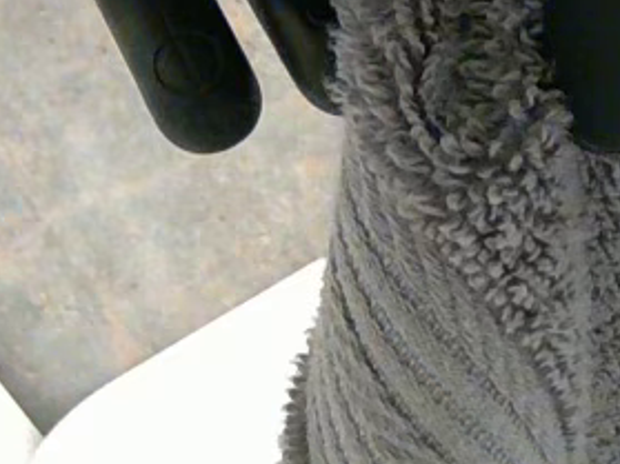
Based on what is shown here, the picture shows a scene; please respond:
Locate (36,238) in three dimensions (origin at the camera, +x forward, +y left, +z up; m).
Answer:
(0.688, 0.198, -0.002)

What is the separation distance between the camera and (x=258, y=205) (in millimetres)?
688

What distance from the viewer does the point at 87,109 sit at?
0.660 meters

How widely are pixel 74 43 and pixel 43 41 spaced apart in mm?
21

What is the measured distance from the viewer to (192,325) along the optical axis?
0.714m

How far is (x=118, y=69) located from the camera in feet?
2.138

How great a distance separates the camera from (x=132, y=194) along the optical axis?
0.681 m

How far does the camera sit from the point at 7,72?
0.649 m

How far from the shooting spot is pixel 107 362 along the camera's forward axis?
2.365ft

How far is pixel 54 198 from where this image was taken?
67.9 cm

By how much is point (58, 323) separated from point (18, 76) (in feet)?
0.620

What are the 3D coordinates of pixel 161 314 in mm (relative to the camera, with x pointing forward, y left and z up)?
(711, 111, -61)

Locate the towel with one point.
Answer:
(514, 318)
